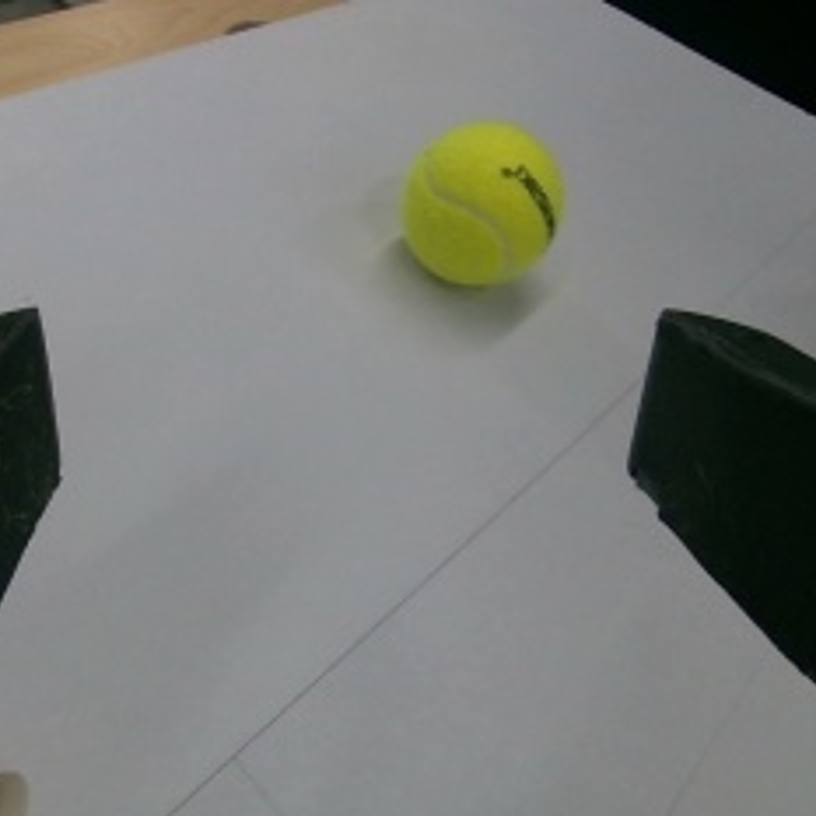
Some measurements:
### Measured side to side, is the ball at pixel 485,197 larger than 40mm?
yes

